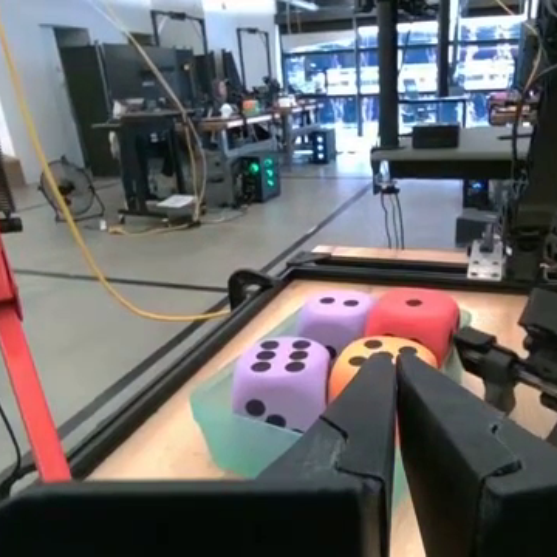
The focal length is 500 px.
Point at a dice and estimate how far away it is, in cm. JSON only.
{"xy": [282, 369], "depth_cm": 41.0}
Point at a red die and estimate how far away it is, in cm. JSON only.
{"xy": [415, 311], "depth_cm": 46.4}
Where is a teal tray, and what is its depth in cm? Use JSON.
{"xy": [246, 441], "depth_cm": 38.7}
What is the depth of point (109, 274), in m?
3.260
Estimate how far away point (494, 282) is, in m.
0.733
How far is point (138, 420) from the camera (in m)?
0.479
